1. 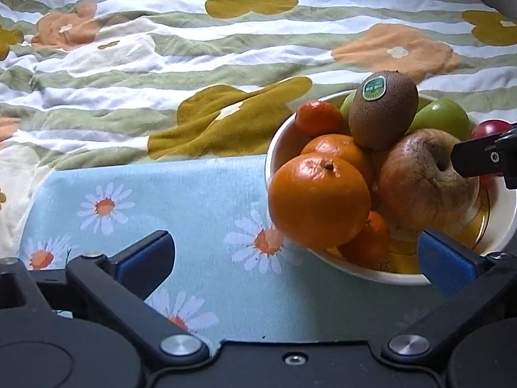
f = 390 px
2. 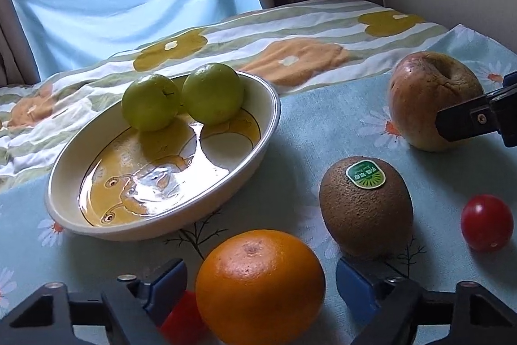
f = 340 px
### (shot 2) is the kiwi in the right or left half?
right

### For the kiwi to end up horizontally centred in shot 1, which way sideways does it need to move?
left

